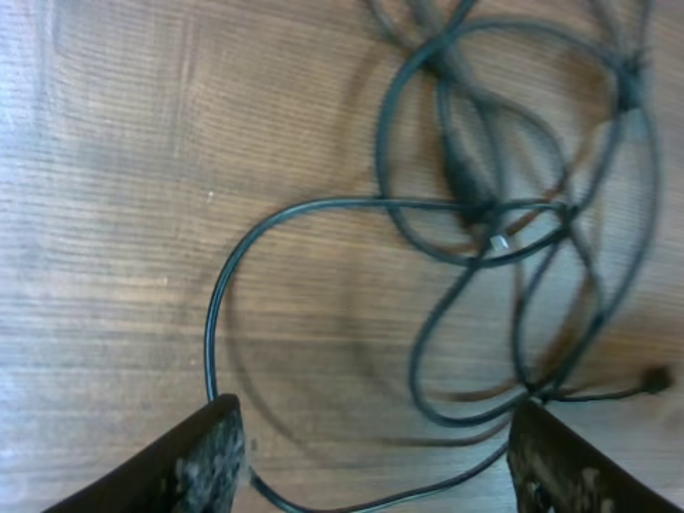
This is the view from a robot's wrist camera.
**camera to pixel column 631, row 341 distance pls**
about 0.222 metres

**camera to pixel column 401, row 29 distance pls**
about 0.159 metres

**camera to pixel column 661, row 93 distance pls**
about 0.191 metres

